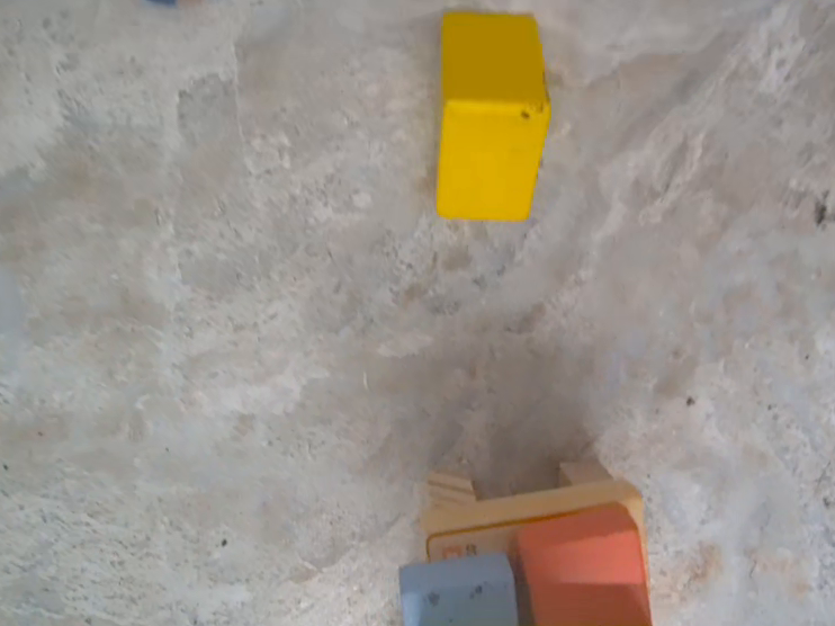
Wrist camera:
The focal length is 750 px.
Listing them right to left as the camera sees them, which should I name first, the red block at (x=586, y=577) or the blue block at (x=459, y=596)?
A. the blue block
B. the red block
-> B
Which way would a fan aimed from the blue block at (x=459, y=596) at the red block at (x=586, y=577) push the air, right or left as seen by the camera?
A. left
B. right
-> B
